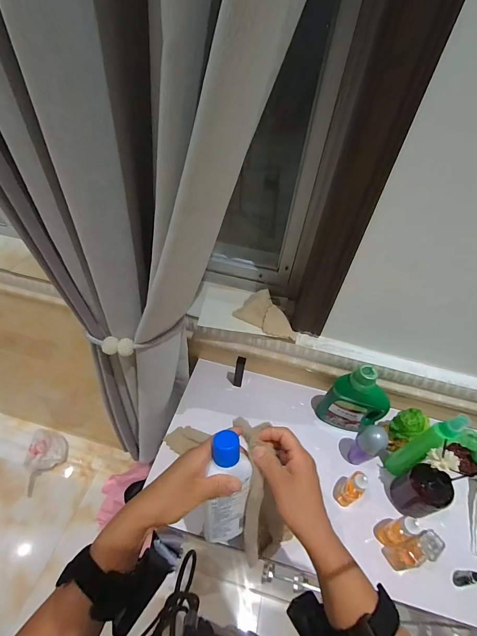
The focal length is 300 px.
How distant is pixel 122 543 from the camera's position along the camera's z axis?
30.0cm

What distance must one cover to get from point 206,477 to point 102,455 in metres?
1.343

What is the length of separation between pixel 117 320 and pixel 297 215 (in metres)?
0.375

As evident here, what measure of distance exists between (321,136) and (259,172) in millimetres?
119

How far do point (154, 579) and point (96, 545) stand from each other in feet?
0.276

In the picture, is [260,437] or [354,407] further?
[354,407]

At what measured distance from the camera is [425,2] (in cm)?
28.3

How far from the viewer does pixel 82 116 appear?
0.858 feet

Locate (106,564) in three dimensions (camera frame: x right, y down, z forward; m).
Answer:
(-0.128, 0.238, 0.288)

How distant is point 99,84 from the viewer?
26.0 centimetres

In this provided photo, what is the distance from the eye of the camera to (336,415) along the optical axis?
60.4 centimetres

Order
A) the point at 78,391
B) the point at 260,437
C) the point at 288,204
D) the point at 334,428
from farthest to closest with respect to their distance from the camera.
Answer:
the point at 78,391 > the point at 334,428 > the point at 288,204 > the point at 260,437

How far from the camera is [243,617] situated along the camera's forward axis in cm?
103.6

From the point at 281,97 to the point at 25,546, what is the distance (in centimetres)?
170.4

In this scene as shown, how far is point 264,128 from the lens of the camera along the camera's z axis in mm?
493

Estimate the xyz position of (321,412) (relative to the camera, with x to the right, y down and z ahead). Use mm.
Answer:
(177, 200, 633)

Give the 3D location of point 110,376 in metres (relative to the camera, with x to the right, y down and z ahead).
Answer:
(-0.235, 0.107, 0.547)

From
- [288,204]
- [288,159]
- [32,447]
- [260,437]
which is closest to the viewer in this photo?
[260,437]

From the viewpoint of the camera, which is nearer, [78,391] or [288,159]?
[288,159]

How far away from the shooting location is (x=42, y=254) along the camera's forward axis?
360 millimetres

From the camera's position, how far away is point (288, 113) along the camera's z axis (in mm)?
468

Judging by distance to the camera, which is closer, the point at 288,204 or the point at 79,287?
the point at 79,287

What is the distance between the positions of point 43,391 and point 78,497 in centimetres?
58.0
